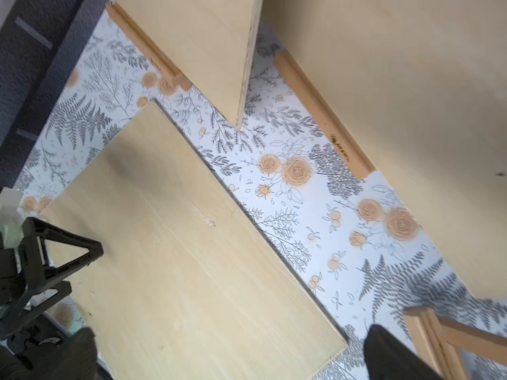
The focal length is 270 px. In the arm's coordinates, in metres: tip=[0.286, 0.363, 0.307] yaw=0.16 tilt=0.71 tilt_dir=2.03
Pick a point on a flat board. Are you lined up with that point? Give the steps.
Flat board: pixel (192, 278)
Where the gripper would land if lowered straight down: (281, 273)
Gap right in the picture ≈ -0.131 m
Gap up in the picture ≈ -0.011 m
Picture right, in the arm's axes = (cos(yaw), sin(yaw)) = (cos(0.16), sin(0.16)) = (0.987, 0.159)
Picture up, in the arm's axes = (-sin(yaw), cos(yaw)) = (-0.159, 0.987)
Move = gap right × picture right + gap up × picture up = -0.131 × (0.987, 0.159) + (-0.011) × (-0.159, 0.987) = (-0.128, -0.032) m
Goal = tip + move = (0.286, 0.363) + (-0.128, -0.032) = (0.158, 0.331) m
Length of the move = √((-0.128)² + (-0.032)²) = 0.132 m
Lined up (within 0.02 m)? 0.132 ≥ 0.02, so no
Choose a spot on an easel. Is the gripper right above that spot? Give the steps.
Easel: pixel (465, 345)
Where the gripper would land if lowered straight down: (281, 273)
Gap right in the picture ≈ 0.176 m
Gap up in the picture ≈ -0.055 m
Picture right, in the arm's axes = (cos(yaw), sin(yaw)) = (cos(0.16), sin(0.16)) = (0.987, 0.159)
Picture up, in the arm's axes = (-sin(yaw), cos(yaw)) = (-0.159, 0.987)
Move = gap right × picture right + gap up × picture up = 0.176 × (0.987, 0.159) + (-0.055) × (-0.159, 0.987) = (0.182, -0.026) m
Goal = tip + move = (0.286, 0.363) + (0.182, -0.026) = (0.468, 0.337) m
Length of the move = √(0.182² + (-0.026)²) = 0.184 m
Lined up (within 0.02 m)? 0.184 ≥ 0.02, so no
